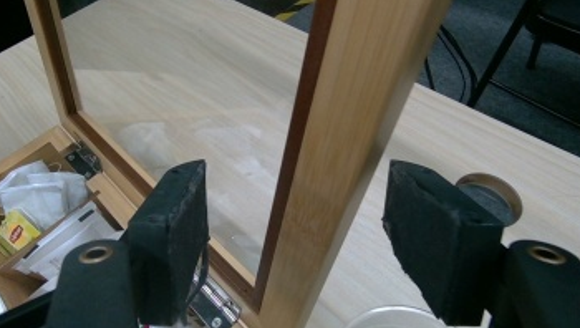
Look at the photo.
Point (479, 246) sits 7 cm from the camera.
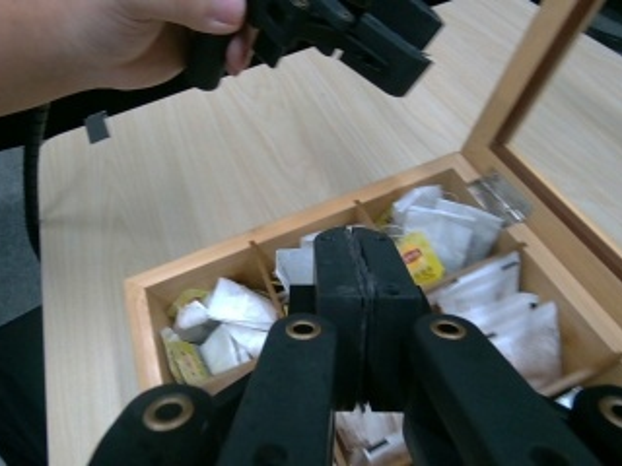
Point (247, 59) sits 25 cm from the camera.
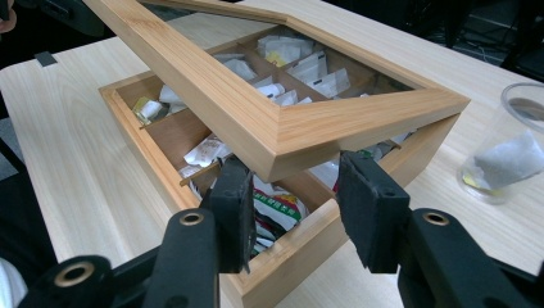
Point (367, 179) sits 8 cm from the camera.
